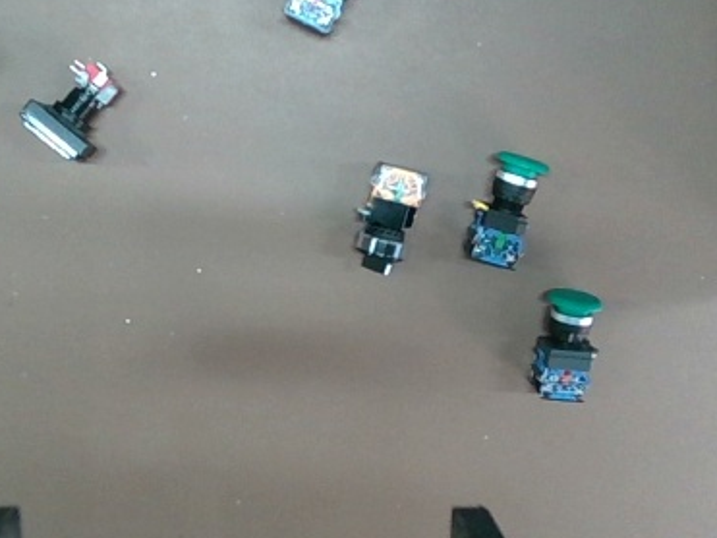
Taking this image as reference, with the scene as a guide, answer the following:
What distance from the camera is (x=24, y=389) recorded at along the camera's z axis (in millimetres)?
555

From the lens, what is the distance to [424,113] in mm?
533

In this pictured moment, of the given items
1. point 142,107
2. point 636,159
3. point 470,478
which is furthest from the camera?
point 470,478

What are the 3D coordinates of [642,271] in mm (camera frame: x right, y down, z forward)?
(208, 2, 572)

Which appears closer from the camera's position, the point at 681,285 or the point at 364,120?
the point at 364,120

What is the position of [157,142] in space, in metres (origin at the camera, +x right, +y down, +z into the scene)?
(-0.144, -0.091, 0.522)

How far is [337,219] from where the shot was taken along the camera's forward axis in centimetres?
54.5

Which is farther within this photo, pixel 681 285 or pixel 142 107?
pixel 681 285

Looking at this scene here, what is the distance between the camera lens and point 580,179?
1.812 ft

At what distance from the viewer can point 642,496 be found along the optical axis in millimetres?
613

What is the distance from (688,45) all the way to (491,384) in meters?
0.279

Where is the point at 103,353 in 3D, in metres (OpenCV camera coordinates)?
(-0.194, 0.064, 0.553)

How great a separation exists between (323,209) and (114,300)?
17.0 cm

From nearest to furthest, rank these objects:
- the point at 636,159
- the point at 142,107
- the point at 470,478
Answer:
1. the point at 142,107
2. the point at 636,159
3. the point at 470,478

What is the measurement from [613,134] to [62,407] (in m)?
0.456

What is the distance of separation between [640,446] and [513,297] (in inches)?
6.27

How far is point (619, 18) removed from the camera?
1.735 feet

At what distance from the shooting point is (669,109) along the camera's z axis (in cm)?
54.6

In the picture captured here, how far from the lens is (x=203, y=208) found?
0.535m

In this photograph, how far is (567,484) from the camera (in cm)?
60.6

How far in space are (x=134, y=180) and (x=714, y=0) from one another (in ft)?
1.392

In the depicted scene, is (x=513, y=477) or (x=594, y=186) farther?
(x=513, y=477)

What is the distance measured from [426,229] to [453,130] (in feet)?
0.240
